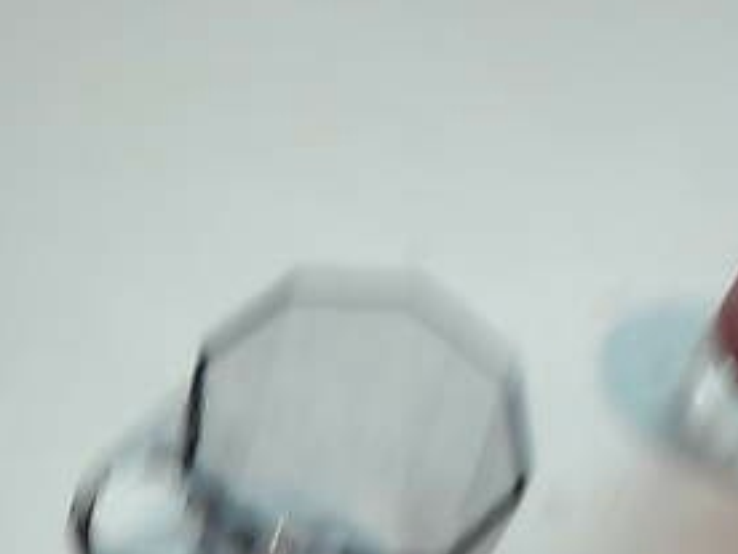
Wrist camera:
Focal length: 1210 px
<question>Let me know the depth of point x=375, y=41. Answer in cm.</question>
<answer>From the viewpoint of this photo, point x=375, y=41 is 52.8 cm away.</answer>
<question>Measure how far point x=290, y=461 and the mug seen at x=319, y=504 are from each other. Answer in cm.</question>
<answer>The direct distance between point x=290, y=461 and the mug seen at x=319, y=504 works out to 2.2 cm.</answer>
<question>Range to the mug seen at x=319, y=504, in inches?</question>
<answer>The z-distance from the camera to the mug seen at x=319, y=504 is 14.6 in.</answer>
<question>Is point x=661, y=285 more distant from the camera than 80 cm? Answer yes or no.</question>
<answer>No.</answer>
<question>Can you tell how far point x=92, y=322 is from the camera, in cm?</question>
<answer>From the lens, point x=92, y=322 is about 41.1 cm away.</answer>
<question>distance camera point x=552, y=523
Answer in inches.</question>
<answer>Seen from the camera, point x=552, y=523 lies at a depth of 15.2 in.</answer>
